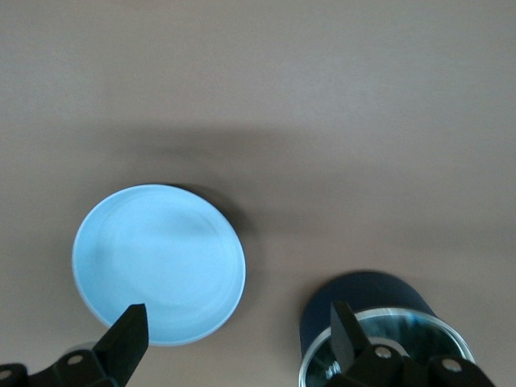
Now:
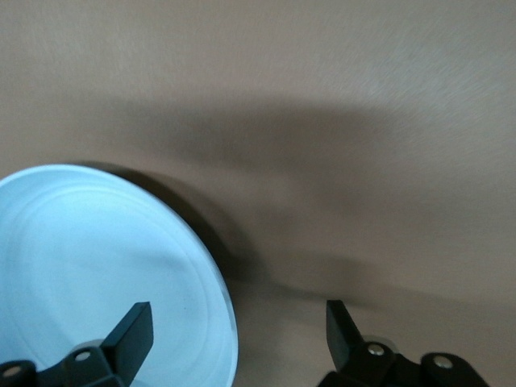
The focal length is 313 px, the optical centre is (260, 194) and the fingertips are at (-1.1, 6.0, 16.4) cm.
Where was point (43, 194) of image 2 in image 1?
[118, 207]
